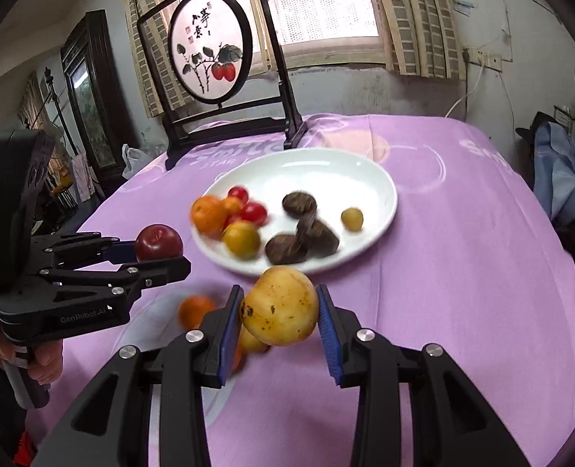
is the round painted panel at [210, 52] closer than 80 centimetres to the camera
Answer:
yes
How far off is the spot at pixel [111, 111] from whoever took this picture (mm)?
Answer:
roughly 1075 millimetres
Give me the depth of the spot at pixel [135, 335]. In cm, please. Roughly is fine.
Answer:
roughly 20 centimetres
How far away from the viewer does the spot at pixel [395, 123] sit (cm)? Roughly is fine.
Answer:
roughly 44 centimetres
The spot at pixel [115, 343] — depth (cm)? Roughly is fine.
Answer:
roughly 19 centimetres
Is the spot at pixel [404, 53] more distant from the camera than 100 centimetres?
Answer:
no
